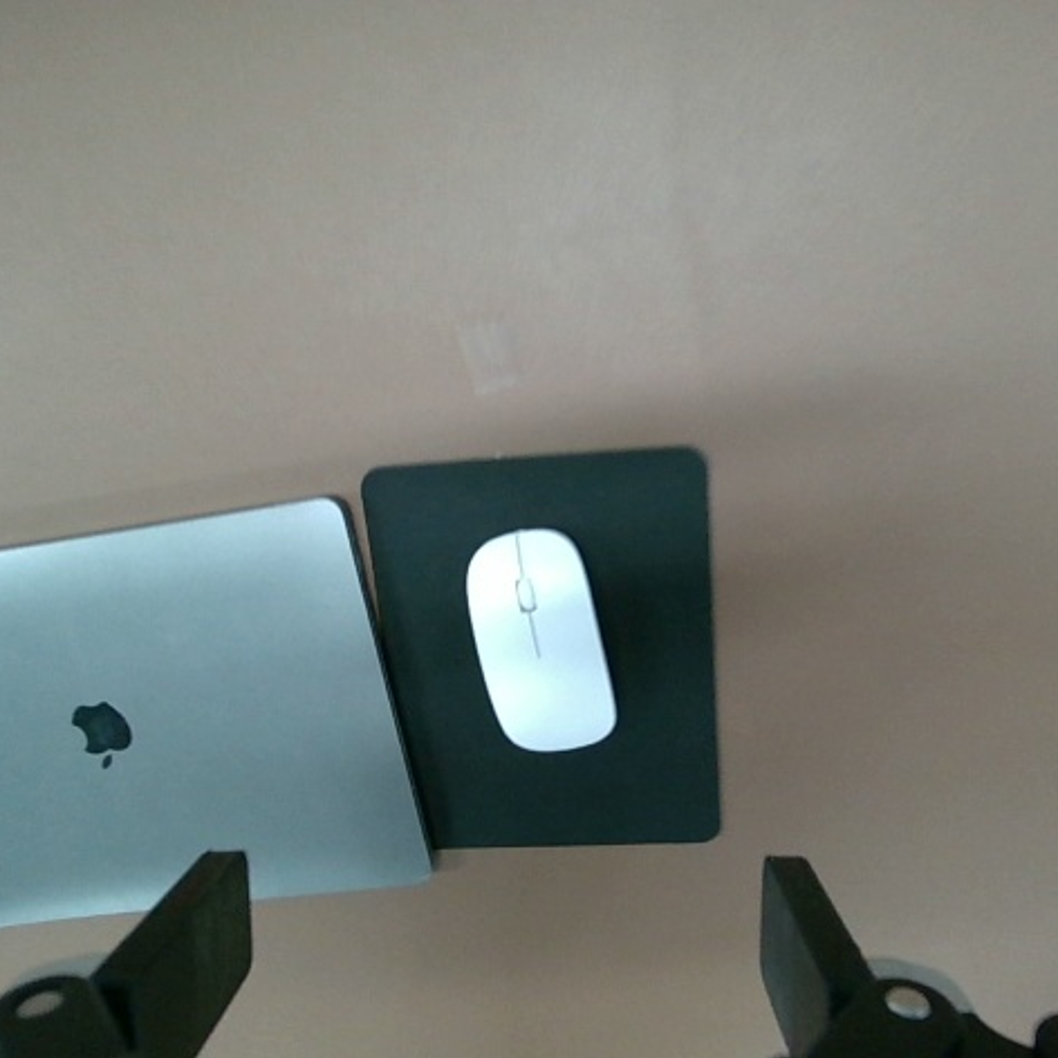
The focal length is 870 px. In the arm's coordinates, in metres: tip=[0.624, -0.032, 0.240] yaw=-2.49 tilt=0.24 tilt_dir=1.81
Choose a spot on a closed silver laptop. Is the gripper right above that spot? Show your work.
Closed silver laptop: at (131, 707)
Spot straight below the gripper: (592, 517)
Gap right in the picture: about -0.234 m
Gap up in the picture: about -0.096 m
Picture right, in the arm's axes = (cos(yaw), sin(yaw)) = (cos(-2.49), sin(-2.49)) = (-0.795, -0.606)
Picture up, in the arm's axes = (-sin(yaw), cos(yaw)) = (0.606, -0.795)
Move = gap right * picture right + gap up * picture up = -0.234 * (-0.795, -0.606) + (-0.096) * (0.606, -0.795) = (0.128, 0.218) m
Goal = tip + move = (0.624, -0.032) + (0.128, 0.218) = (0.752, 0.186) m
Length of the move = sqrt(0.128^2 + 0.218^2) = 0.253 m
Lined up (within 0.02 m)? 0.253 >= 0.02, so no
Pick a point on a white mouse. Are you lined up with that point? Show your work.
White mouse: at (541, 637)
Spot straight below the gripper: (592, 517)
Gap right in the picture: about -0.023 m
Gap up in the picture: about -0.054 m
Picture right, in the arm's axes = (cos(yaw), sin(yaw)) = (cos(-2.49), sin(-2.49)) = (-0.795, -0.606)
Picture up, in the arm's axes = (-sin(yaw), cos(yaw)) = (0.606, -0.795)
Move = gap right * picture right + gap up * picture up = -0.023 * (-0.795, -0.606) + (-0.054) * (0.606, -0.795) = (-0.014, 0.057) m
Goal = tip + move = (0.624, -0.032) + (-0.014, 0.057) = (0.610, 0.025) m
Length of the move = sqrt((-0.014)^2 + 0.057^2) = 0.059 m
Lined up (within 0.02 m)? 0.059 >= 0.02, so no
